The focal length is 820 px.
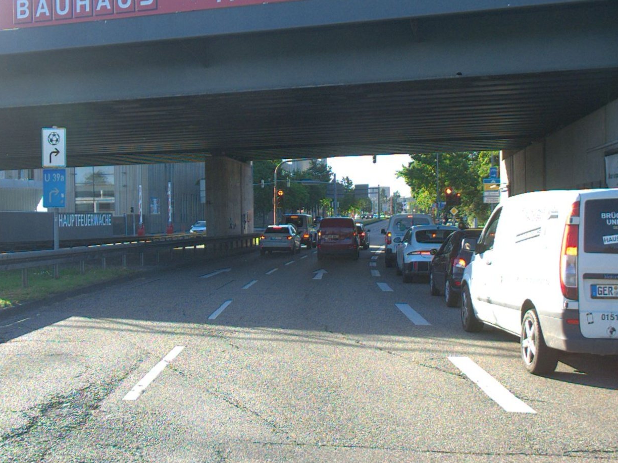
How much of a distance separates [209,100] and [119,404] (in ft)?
65.1

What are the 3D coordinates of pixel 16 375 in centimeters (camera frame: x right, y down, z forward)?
(-271, 128, 739)

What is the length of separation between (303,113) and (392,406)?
77.2 feet

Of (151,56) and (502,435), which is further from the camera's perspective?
(151,56)

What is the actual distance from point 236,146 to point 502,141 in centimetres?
1432

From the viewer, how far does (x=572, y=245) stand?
8.65 metres

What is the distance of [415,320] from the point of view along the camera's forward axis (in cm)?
1223

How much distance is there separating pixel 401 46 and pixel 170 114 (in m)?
9.75

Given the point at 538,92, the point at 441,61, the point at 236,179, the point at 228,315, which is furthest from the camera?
the point at 236,179

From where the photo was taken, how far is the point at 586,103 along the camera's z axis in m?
28.7

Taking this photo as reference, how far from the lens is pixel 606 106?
2431 centimetres

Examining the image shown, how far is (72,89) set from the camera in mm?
24720

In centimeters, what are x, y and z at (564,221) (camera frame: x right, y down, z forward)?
(250, -9, 821)

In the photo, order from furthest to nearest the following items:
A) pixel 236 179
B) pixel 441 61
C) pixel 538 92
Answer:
pixel 236 179, pixel 538 92, pixel 441 61

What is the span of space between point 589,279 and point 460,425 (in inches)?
81.9

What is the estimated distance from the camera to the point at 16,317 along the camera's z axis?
38.9 ft

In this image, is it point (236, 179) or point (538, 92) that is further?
point (236, 179)

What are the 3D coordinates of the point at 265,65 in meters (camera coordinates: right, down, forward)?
(-1.25, -4.51, 23.19)

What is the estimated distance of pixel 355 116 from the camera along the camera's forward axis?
3073 cm

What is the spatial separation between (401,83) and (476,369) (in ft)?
50.5

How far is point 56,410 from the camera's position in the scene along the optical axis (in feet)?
20.4

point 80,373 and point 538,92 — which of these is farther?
point 538,92

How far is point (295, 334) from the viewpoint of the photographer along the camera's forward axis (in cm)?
1051
